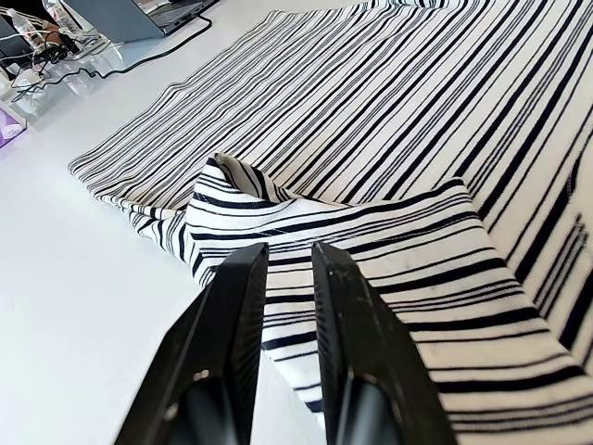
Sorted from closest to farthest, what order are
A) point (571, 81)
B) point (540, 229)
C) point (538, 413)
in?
point (538, 413) → point (540, 229) → point (571, 81)

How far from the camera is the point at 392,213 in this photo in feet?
0.468

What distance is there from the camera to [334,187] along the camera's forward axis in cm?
17.7

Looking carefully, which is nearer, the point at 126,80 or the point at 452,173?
the point at 452,173

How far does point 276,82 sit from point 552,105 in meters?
0.239

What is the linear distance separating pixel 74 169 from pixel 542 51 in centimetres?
44.5

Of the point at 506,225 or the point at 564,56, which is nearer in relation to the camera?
the point at 506,225

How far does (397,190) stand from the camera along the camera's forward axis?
0.519 feet

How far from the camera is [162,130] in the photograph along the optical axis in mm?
313

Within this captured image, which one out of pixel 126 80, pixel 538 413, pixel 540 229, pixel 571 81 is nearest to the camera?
pixel 538 413

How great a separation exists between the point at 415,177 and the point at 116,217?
0.749 feet

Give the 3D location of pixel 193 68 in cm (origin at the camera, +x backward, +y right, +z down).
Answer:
(-39.8, -14.9, -24.1)

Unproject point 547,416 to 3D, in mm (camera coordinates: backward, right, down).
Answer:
(-84, 75, 54)

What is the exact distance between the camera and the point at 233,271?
0.239 ft

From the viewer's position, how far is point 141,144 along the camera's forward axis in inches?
12.12

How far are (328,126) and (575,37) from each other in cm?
18.6

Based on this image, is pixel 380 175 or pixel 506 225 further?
pixel 380 175

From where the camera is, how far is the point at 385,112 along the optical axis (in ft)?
0.691

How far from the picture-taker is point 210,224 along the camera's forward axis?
0.549 ft

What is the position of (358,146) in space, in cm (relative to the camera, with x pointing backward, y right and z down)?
(-19.7, 4.2, -6.4)

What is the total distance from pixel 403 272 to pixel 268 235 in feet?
0.238

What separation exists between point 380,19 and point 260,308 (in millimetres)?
358

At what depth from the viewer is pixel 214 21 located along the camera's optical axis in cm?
50.4
